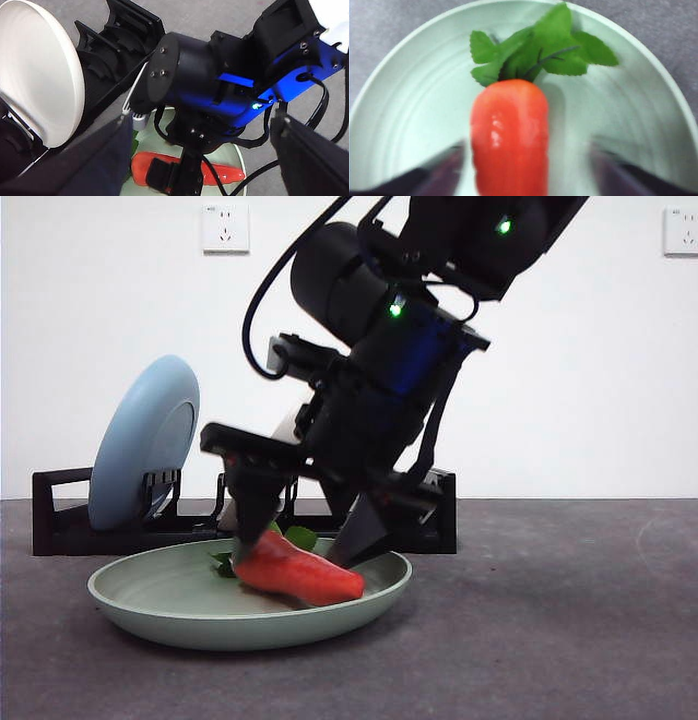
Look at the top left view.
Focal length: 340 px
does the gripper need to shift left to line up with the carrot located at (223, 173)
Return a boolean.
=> false
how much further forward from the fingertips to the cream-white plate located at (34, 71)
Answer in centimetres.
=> Ignoring sideways offset, the cream-white plate located at (34, 71) is ahead of the fingertips along the gripper's axis by 32.8 centimetres.
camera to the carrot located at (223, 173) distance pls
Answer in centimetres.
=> The distance from the camera to the carrot located at (223, 173) is 40.8 centimetres.
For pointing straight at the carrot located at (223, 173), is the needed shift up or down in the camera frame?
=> To line up on the carrot located at (223, 173), the camera view shows the gripper should go down.
